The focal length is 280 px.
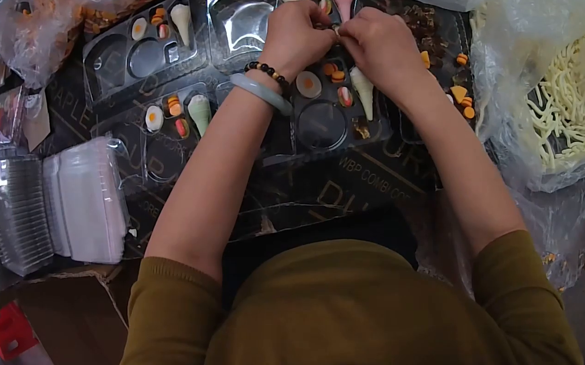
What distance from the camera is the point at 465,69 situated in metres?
0.33

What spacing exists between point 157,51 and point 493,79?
0.47m

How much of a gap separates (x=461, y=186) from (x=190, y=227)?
281mm

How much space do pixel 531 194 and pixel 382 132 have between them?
1.053 feet

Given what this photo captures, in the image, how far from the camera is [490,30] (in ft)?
0.83

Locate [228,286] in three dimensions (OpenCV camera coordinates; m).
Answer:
(-0.114, 0.181, 0.462)

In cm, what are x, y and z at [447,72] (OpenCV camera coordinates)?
(21.7, -15.8, 33.3)

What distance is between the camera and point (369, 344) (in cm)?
18.3

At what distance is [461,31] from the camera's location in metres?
0.32

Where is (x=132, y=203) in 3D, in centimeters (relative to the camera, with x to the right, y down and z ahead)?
(-24.1, 3.1, 37.3)

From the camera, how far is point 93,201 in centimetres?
35.6

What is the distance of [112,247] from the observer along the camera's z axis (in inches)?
14.48

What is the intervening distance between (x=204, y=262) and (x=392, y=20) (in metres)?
0.31

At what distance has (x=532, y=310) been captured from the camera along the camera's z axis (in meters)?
0.17

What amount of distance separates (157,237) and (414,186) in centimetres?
31.5

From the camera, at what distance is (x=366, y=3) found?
32.7cm

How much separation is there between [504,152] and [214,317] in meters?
0.43

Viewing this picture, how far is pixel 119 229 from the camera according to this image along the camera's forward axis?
37.3 cm
